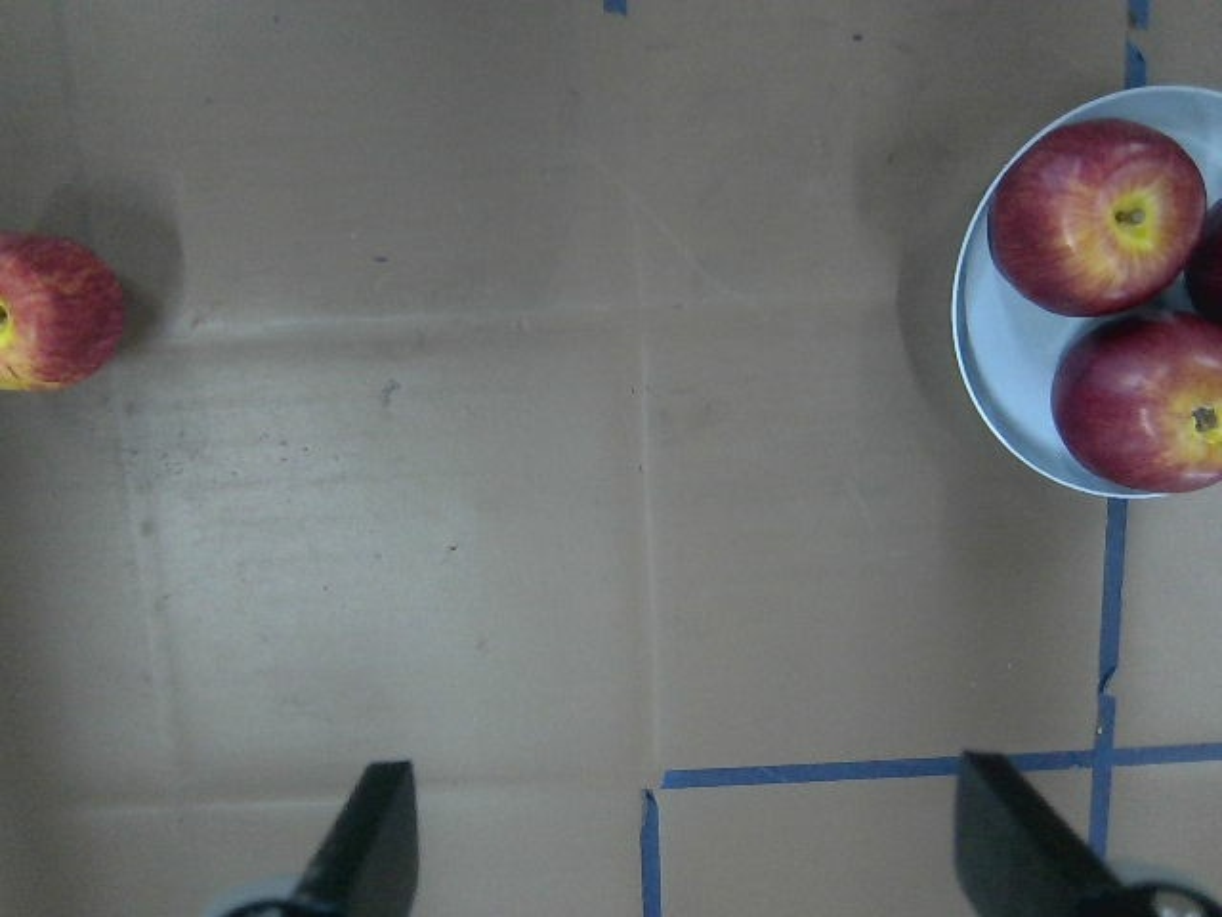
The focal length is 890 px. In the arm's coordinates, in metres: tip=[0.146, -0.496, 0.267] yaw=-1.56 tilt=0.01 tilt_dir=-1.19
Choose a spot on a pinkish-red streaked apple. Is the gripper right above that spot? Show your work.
Pinkish-red streaked apple: at (1138, 381)
Where the gripper would land: (639, 523)
Gap right in the picture ≈ 0.205 m
Gap up in the picture ≈ 0.065 m
Picture right, in the arm's axes = (cos(yaw), sin(yaw)) = (cos(-1.56), sin(-1.56)) = (0.011, -1.000)
Picture up, in the arm's axes = (-sin(yaw), cos(yaw)) = (1.000, 0.011)
Move = gap right × picture right + gap up × picture up = 0.205 × (0.011, -1.000) + 0.065 × (1.000, 0.011) = (0.067, -0.204) m
Goal = tip + move = (0.146, -0.496) + (0.067, -0.204) = (0.213, -0.700) m
Length of the move = √(0.067² + (-0.204)²) = 0.215 m
Lined up (within 0.02 m)? 0.215 ≥ 0.02, so no
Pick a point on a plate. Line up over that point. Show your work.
Plate: at (1012, 342)
Where the gripper would land: (639, 523)
Gap right in the picture ≈ 0.175 m
Gap up in the picture ≈ 0.083 m
Picture right, in the arm's axes = (cos(yaw), sin(yaw)) = (cos(-1.56), sin(-1.56)) = (0.011, -1.000)
Picture up, in the arm's axes = (-sin(yaw), cos(yaw)) = (1.000, 0.011)
Move = gap right × picture right + gap up × picture up = 0.175 × (0.011, -1.000) + 0.083 × (1.000, 0.011) = (0.085, -0.174) m
Goal = tip + move = (0.146, -0.496) + (0.085, -0.174) = (0.231, -0.670) m
Length of the move = √(0.085² + (-0.174)²) = 0.194 m
Lined up already (within 0.02 m)? 0.194 ≥ 0.02, so no
